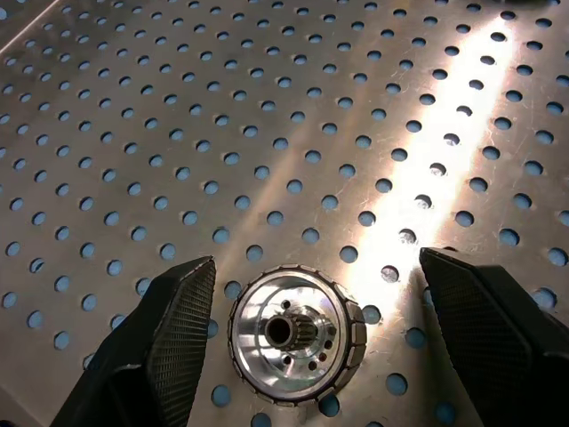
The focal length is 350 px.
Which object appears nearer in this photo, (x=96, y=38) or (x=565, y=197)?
(x=565, y=197)

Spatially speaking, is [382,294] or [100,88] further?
[100,88]

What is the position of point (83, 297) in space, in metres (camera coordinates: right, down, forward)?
(-0.079, 0.032, 0.135)

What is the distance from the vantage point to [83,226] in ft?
0.49

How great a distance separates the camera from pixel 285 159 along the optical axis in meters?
0.15

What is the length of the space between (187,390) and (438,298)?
0.07 m

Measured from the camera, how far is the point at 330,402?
4.15 inches

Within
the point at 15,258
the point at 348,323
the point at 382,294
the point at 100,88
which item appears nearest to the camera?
the point at 348,323

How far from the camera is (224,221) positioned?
0.458ft

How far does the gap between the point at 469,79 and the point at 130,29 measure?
0.18 m

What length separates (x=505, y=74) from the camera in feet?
0.49

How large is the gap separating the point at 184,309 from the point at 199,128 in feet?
0.34

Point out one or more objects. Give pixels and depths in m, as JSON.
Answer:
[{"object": "roller", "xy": [297, 334], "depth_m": 0.094}]

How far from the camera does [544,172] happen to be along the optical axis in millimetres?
128

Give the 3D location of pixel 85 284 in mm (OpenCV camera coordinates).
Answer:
(-79, 27, 137)

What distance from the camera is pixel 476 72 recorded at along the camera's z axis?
15.1 centimetres

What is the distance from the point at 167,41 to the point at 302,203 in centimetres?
12.7

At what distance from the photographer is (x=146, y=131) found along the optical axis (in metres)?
0.17
